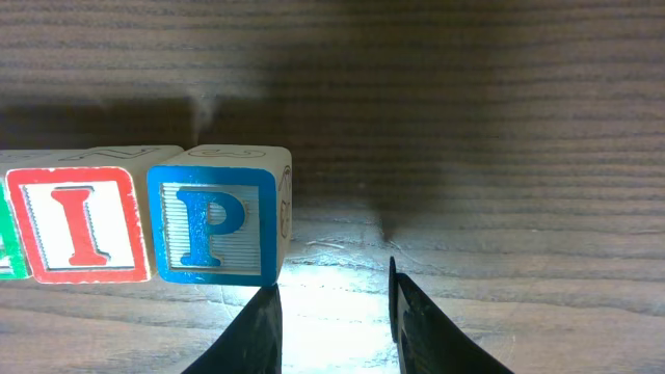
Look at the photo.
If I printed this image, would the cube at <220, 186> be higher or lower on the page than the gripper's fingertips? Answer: higher
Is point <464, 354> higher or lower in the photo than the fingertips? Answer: lower
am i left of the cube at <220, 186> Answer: no
